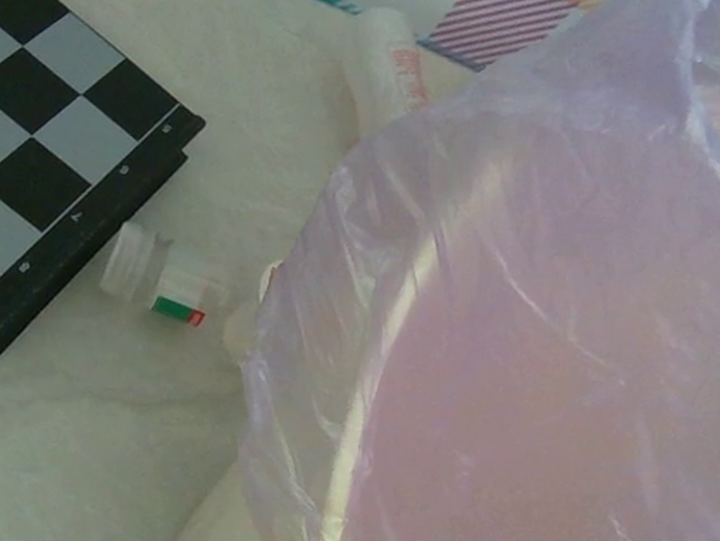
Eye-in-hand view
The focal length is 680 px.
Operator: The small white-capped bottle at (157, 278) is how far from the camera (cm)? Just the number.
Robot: 34.9
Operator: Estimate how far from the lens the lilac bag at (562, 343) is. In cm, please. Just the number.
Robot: 17.7
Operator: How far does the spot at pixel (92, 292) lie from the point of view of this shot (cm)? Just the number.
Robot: 37.3
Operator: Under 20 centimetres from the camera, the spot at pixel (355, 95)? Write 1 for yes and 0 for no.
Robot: 0
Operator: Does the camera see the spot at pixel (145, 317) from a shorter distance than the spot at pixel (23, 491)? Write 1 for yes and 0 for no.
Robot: 0
